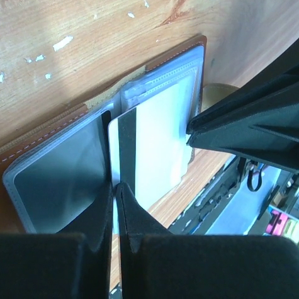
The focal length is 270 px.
With the gripper as reference, the white credit card located at (155,138) sits to the right.
For the fingertips to be even with the white credit card located at (155,138), the arm must advance 2.6 centimetres.
